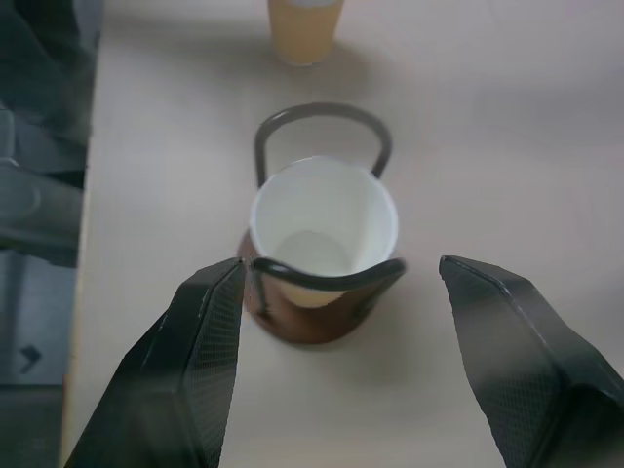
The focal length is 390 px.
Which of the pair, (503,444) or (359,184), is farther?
(359,184)

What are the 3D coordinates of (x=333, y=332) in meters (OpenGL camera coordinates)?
(0.018, -0.066, -0.257)

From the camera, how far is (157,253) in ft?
0.91

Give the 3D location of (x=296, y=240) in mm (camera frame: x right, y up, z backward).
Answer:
(-7, -5, -283)

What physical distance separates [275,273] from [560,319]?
0.345 feet

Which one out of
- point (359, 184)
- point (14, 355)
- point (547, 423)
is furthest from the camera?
point (14, 355)

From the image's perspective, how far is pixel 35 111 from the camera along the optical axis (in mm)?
939

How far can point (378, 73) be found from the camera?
1.158 feet

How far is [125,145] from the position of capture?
1.005 ft

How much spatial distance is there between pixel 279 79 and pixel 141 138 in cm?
12.9

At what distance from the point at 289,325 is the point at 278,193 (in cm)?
9.4

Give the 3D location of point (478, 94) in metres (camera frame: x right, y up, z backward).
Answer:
(0.159, 0.130, -0.355)

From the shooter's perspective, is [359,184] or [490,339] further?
[359,184]

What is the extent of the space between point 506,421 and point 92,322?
0.853ft

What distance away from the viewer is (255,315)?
0.846ft

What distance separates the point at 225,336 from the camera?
0.08 metres

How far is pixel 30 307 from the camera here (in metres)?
0.94

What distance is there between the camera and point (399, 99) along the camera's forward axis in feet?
1.13

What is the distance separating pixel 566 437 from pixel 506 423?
0.01 meters

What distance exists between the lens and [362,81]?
1.142 feet

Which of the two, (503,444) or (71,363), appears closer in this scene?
(503,444)

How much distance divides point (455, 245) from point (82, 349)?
273mm

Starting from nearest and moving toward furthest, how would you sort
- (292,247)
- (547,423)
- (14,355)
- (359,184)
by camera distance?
1. (547,423)
2. (359,184)
3. (292,247)
4. (14,355)
